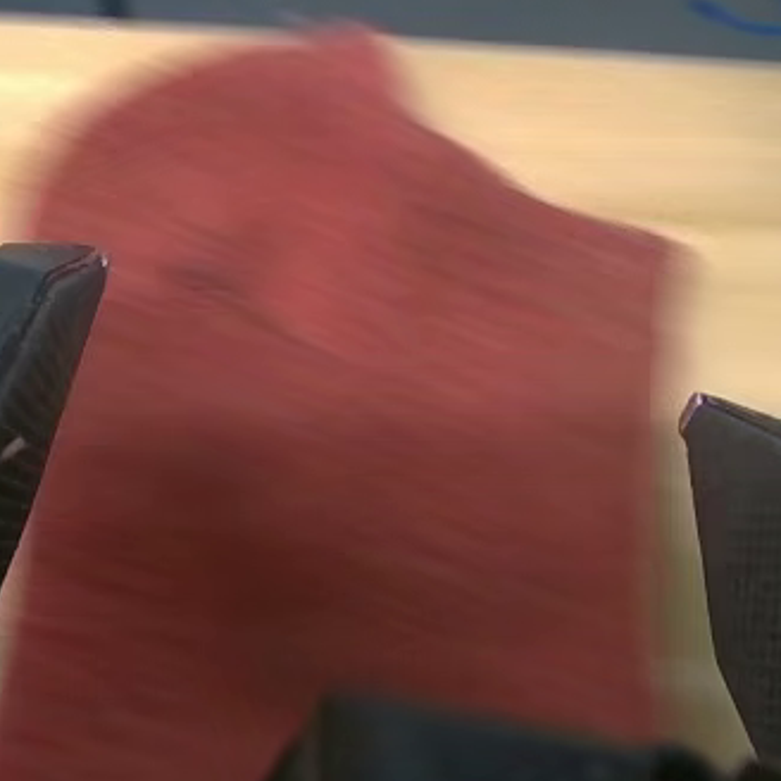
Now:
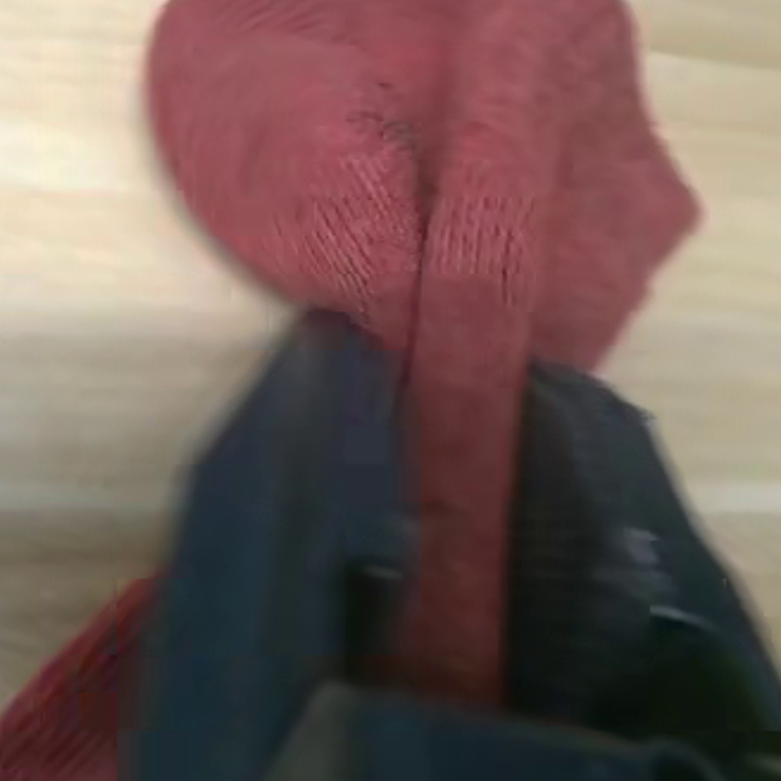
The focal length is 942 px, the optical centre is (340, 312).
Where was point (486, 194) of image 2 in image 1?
moved
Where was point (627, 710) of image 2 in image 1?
on the gripper
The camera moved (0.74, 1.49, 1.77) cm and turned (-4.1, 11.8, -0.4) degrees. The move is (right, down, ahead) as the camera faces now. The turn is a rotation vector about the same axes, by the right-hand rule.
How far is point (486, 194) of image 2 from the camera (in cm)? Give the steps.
Same point in image 1: it moved, so can't triangulate
Depth by eye ≈ 8.8 cm
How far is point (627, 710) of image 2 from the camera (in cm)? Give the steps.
Same point in image 1: it moves with the camera, so can't triangulate
Depth by eye ≈ 6.5 cm
